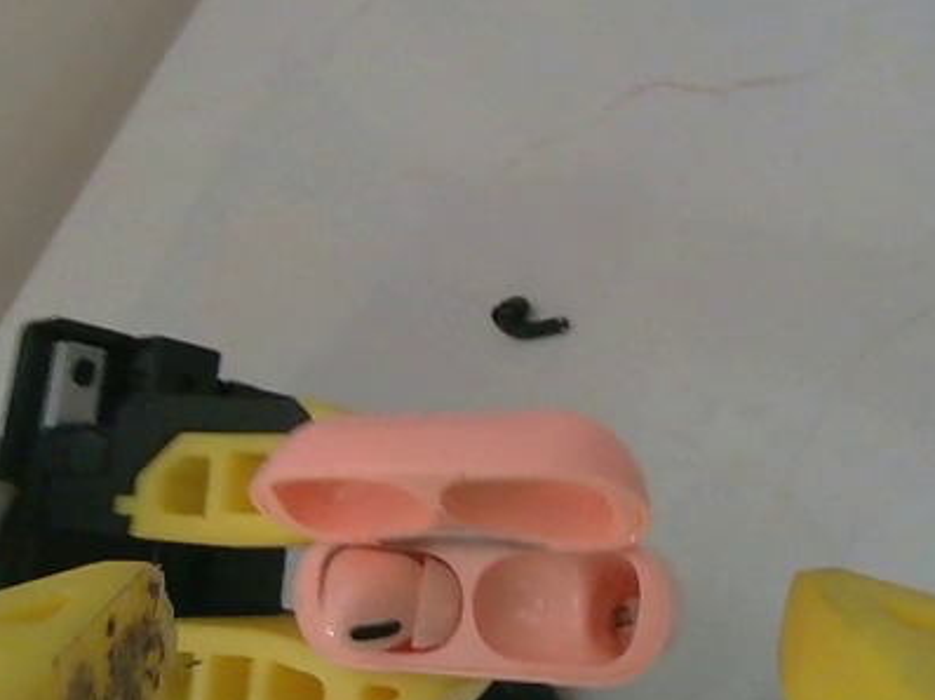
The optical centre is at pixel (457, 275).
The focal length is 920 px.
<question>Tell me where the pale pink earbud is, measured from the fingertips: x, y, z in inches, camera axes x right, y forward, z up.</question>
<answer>-0.5, 1.8, -0.6</answer>
